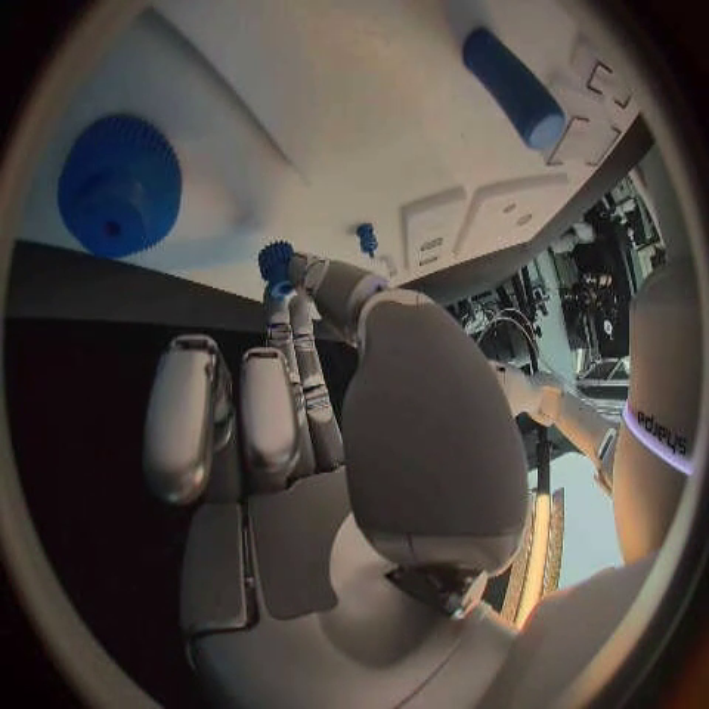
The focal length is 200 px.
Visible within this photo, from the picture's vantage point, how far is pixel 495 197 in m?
0.116

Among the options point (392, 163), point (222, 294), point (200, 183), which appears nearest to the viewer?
point (200, 183)

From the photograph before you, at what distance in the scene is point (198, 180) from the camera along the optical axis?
0.202 feet

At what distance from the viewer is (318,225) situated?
0.413 feet

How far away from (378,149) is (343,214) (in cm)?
4.9

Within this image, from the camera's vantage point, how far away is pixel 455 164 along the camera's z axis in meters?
0.092

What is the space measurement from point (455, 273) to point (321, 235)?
0.283 m

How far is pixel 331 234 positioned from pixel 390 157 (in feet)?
0.218

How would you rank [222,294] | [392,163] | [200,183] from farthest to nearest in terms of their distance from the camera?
[222,294], [392,163], [200,183]

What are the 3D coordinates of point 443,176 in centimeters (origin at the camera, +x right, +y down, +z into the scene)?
(6.2, -9.4, 10.2)

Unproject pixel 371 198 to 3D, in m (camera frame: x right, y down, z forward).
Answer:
(0.014, -0.081, 0.114)

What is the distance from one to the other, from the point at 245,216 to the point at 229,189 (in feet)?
0.067

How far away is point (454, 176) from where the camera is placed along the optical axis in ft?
0.338

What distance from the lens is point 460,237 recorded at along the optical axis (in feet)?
0.590

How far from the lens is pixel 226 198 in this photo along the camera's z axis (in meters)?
0.079

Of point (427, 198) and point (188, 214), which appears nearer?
point (188, 214)

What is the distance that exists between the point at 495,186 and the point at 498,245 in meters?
0.145

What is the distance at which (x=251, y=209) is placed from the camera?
0.092 meters

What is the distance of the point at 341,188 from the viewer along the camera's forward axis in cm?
10.0

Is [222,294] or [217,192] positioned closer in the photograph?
[217,192]

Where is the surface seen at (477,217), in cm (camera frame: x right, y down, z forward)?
(11.6, -9.9, 14.2)

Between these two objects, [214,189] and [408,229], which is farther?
[408,229]

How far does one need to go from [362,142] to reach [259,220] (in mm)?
69
